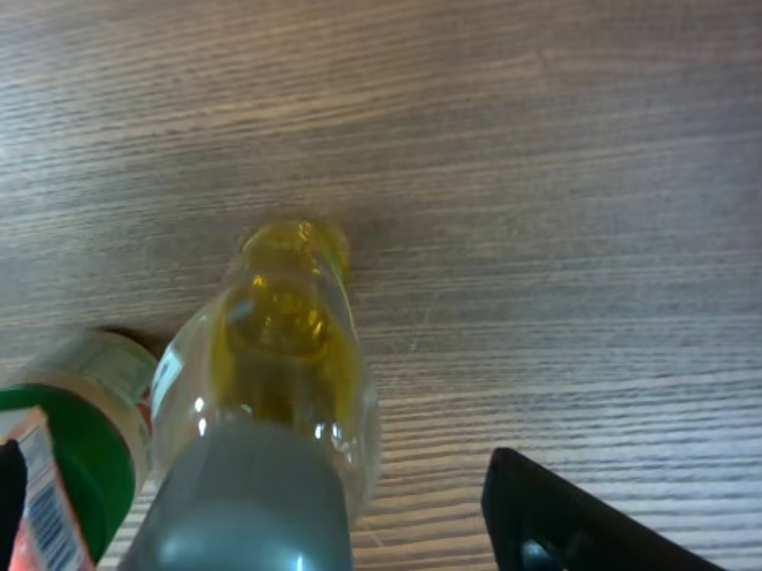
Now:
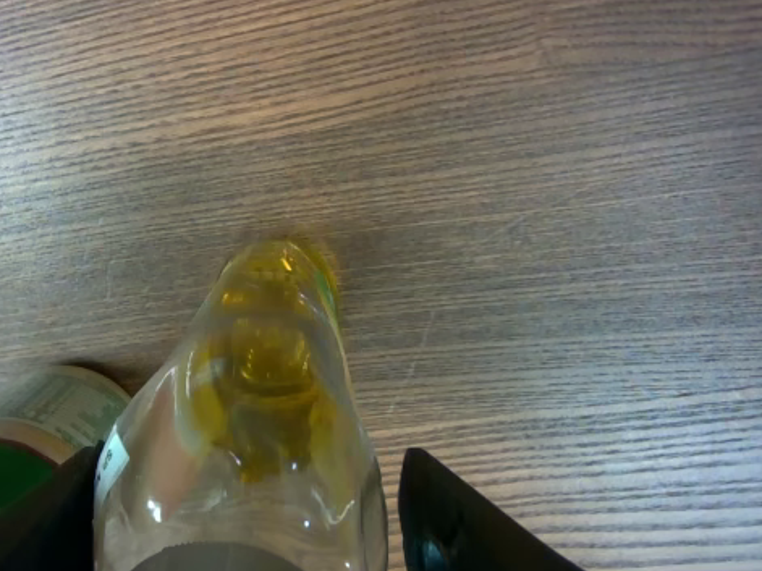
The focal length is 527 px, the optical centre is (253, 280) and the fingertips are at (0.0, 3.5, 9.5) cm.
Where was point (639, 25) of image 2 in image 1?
[631, 39]
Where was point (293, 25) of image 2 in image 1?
[320, 29]
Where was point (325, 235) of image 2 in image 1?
[340, 220]
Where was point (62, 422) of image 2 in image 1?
[102, 377]
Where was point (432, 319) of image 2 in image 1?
[435, 299]
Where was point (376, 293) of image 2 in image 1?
[384, 274]
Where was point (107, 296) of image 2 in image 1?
[141, 269]
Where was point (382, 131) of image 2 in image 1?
[396, 128]
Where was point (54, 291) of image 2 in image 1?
[93, 263]
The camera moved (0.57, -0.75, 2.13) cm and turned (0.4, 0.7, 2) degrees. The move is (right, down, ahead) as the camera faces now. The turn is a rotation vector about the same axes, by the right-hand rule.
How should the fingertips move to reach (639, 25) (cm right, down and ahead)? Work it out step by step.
Same point in image 1: (631, 39)
Lens distortion: small
Without the rotation = (631, 39) rotated by (-0.4, -0.7, -2) degrees = (612, 33)
Disparity in x = 612 - 639 = -27 px
Pixels from centre = 612 - 253 = 359 px
Depth = (focal length * move right - pixels from centre * move ahead) / disparity = (527 * 0.57 - 359 * 2.13) / (-27) = (300.39 - 764.67) / (-27) = -464.28 / (-27) = 17.2 cm
Right of the camera: about 12.8 cm
Down from the camera: about -8.5 cm
Offset = (right, down, depth) - fingertips = (12.8, -8.5, 17.2) - (0.0, 3.5, 9.5) = (12.8, -12.0, 7.7) cm
Would closing now pinch that exact spot? no
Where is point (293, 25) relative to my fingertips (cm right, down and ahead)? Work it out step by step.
Same point in image 1: (320, 29)
Lens distortion: small, but the point shifts too little to triangulate reliably
Depth: about 17.5 cm
Right of the camera = (x - centre x) * depth / focal length = (293 - 253) * 17.5 / 527 = 1.3 cm
Down from the camera = (y - centre y) * depth / focal length = (25 - 280) * 17.5 / 527 = -8.5 cm
Offset = (right, down, depth) - fingertips = (1.3, -8.5, 17.5) - (0.0, 3.5, 9.5) = (1.3, -12.0, 8.0) cm
Would closing now pinch that exact spot? no
